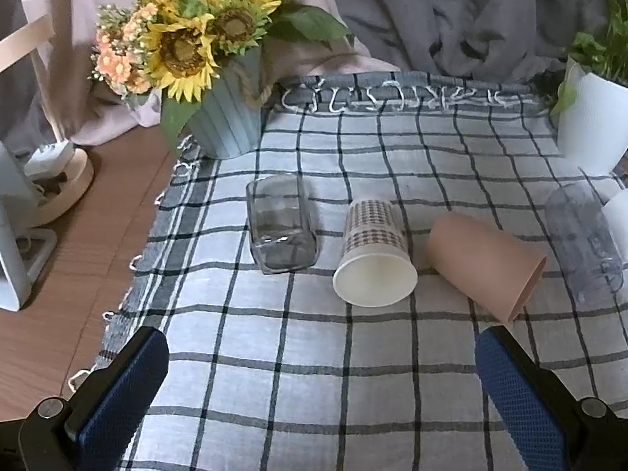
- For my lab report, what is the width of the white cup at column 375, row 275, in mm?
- 59 millimetres.
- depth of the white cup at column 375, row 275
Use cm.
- 32.6 centimetres.
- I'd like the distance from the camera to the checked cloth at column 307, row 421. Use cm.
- 27.7 centimetres.
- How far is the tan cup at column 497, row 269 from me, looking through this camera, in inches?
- 11.5 inches.
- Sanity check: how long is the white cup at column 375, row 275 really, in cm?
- 10.1 centimetres.
